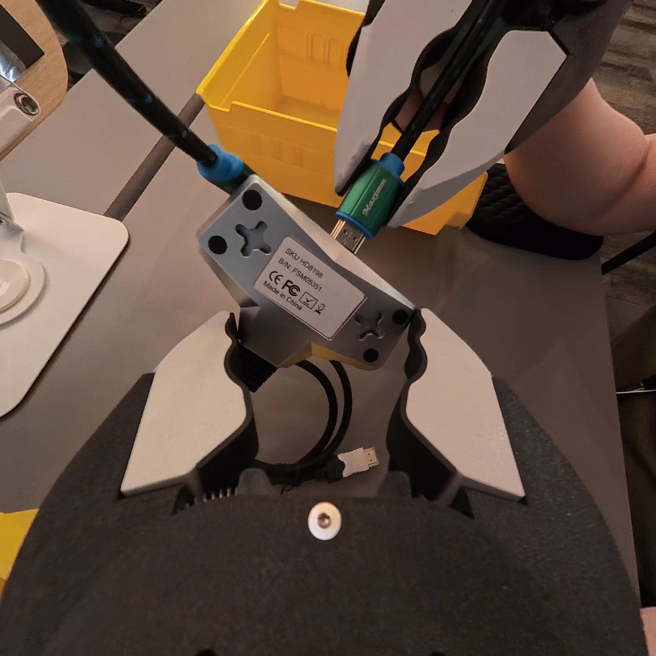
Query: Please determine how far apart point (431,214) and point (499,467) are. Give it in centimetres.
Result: 31.0 cm
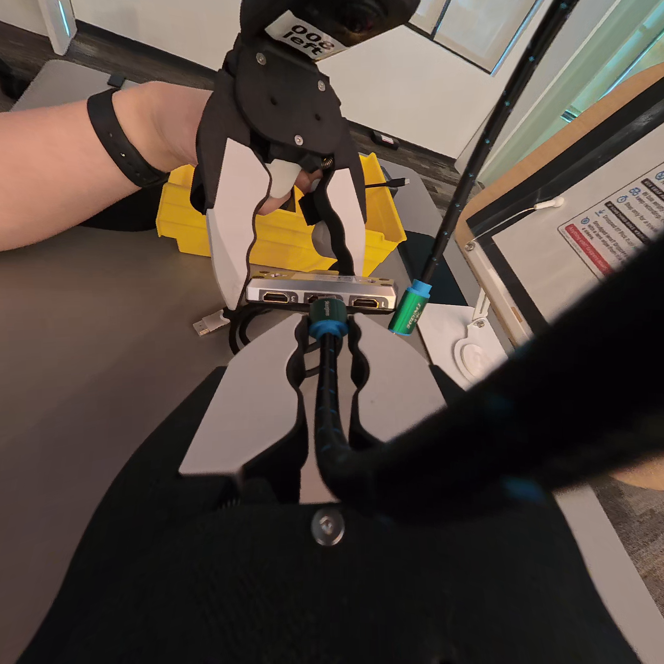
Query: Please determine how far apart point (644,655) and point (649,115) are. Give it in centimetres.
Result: 54.7 cm
